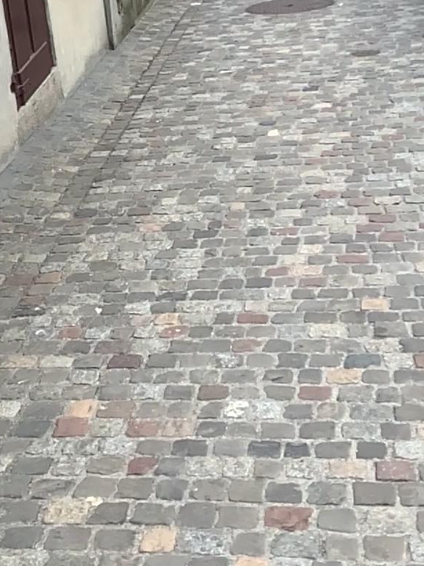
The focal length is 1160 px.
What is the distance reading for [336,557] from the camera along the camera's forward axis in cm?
256

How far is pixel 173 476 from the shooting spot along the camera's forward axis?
9.56ft

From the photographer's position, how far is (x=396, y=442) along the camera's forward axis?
9.75ft

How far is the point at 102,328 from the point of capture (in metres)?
3.75

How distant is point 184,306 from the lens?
3.86 metres

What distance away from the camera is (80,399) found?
3322mm

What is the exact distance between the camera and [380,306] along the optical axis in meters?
3.74
